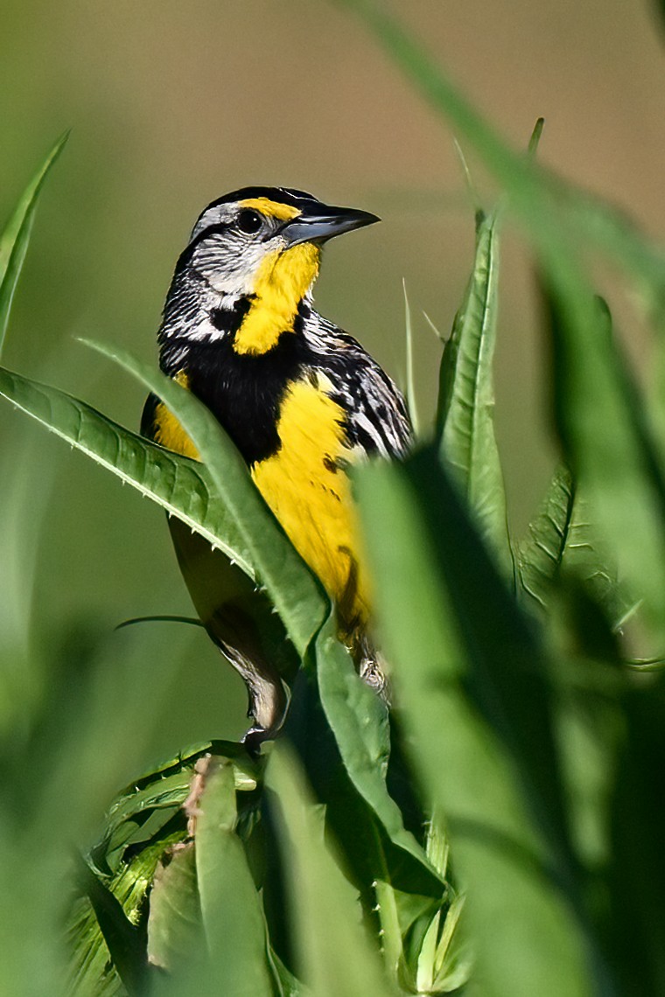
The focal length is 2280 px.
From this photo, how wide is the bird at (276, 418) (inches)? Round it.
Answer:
3 in
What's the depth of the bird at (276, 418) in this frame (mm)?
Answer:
634 mm
